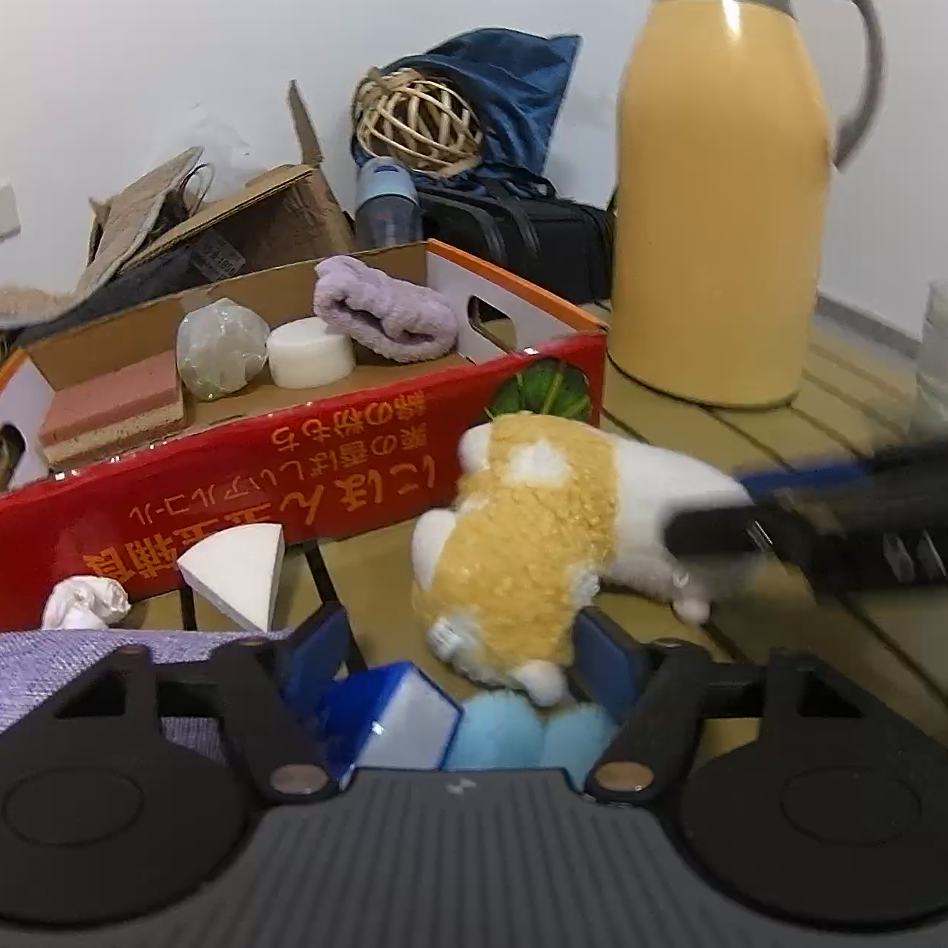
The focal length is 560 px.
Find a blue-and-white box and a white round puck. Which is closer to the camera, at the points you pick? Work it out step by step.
Blue-and-white box: pixel (395, 713), depth: about 10.9 cm
White round puck: pixel (308, 351), depth: about 34.3 cm
Comparison: 10.9 < 34.3
Closer: blue-and-white box
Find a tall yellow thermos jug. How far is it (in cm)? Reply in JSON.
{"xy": [723, 196], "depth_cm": 24.6}
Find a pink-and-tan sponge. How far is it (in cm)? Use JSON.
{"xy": [112, 407], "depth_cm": 28.9}
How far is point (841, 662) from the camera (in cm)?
16.3
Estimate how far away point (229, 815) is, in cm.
5.0
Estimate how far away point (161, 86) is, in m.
0.604
